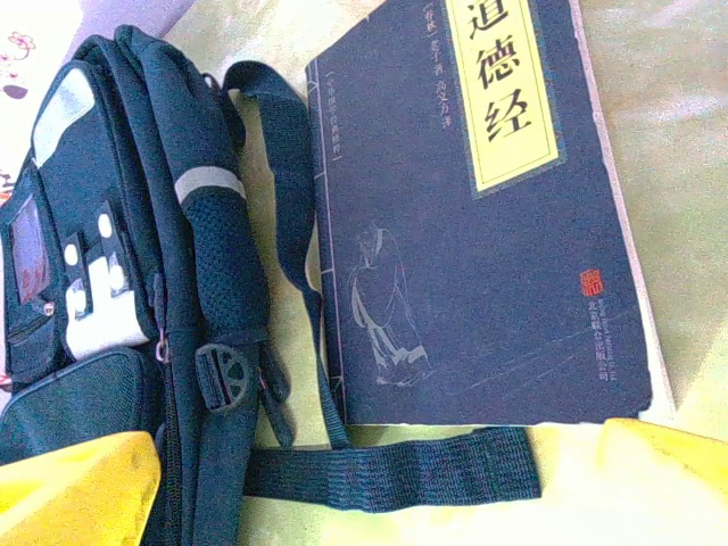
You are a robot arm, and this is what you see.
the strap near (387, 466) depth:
0.164 meters
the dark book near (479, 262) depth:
0.152 meters
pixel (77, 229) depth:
0.294 meters
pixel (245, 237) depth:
0.219 meters
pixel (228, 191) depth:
0.217 meters
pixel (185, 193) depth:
0.215 meters
